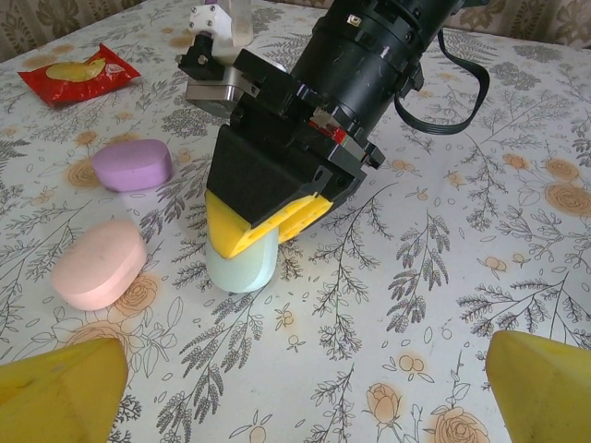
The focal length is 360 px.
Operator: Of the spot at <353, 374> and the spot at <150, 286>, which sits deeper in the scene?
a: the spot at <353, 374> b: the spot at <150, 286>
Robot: b
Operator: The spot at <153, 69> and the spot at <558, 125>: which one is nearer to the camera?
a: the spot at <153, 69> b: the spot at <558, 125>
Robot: b
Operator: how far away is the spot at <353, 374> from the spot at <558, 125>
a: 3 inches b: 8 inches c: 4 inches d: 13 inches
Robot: d
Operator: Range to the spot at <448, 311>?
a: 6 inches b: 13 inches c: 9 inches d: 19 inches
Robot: c
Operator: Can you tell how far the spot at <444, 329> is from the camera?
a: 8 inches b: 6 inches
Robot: a
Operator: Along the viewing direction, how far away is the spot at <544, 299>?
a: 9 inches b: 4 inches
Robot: a
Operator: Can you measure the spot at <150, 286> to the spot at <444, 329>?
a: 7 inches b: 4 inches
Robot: a
